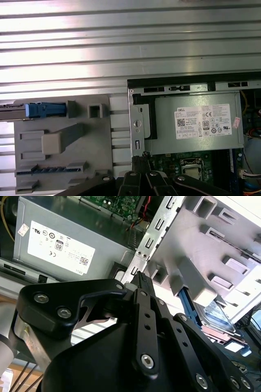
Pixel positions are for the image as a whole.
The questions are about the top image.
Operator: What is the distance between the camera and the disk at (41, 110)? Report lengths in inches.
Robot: It's 9.3 in away.
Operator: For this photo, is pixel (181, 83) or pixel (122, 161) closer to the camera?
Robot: Pretty sure it's pixel (181, 83).
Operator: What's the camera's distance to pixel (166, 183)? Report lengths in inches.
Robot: Approximately 4.1 in.
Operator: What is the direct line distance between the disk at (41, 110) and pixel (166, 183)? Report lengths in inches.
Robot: It comes to 8.1 in.
